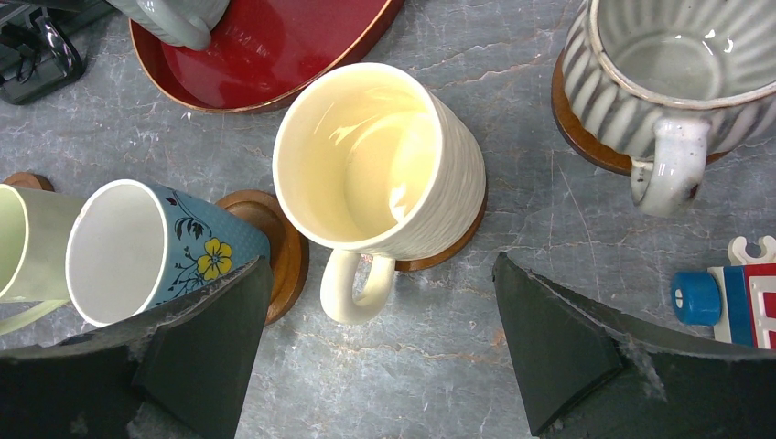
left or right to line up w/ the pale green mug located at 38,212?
left

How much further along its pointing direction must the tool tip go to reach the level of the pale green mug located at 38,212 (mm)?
98

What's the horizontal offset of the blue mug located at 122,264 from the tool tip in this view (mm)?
162 to the left

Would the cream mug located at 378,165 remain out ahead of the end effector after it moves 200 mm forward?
no

